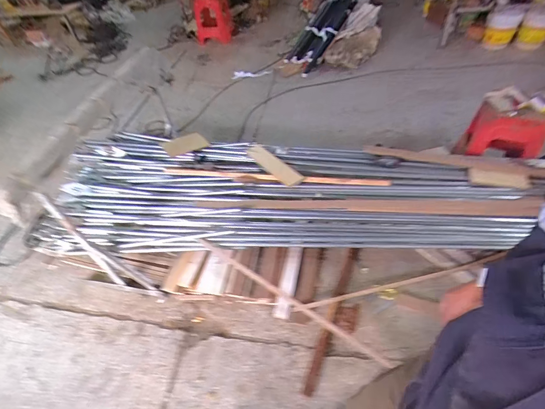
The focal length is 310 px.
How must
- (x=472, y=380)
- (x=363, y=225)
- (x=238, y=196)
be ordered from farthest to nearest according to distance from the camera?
(x=238, y=196), (x=363, y=225), (x=472, y=380)

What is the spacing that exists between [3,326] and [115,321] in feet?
2.012

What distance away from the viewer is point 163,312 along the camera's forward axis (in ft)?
5.344

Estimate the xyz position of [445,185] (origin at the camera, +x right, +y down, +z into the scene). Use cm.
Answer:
(87.1, -9.5, 155.0)

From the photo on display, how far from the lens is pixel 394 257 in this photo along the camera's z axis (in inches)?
66.45

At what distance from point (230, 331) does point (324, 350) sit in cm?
46.7

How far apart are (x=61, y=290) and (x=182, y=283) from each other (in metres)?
0.681

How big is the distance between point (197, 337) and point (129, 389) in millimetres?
349

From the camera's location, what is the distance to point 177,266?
1.809 meters

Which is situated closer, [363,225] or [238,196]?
[363,225]

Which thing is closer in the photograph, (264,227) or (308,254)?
(264,227)

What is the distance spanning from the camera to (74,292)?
1744 mm

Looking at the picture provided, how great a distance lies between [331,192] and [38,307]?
68.41 inches

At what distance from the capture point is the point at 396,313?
1.493m

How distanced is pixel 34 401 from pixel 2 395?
0.178 meters

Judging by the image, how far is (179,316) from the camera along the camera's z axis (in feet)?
5.307

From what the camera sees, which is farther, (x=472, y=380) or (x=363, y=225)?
(x=363, y=225)

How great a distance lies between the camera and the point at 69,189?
5.661 feet

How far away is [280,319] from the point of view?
151.3 cm

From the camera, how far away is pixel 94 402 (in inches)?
53.28

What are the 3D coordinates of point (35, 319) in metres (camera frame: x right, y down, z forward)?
(-1.281, 0.620, 1.662)

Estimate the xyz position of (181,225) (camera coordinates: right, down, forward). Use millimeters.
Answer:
(-467, 107, 1578)

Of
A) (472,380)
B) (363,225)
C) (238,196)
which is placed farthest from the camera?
(238,196)
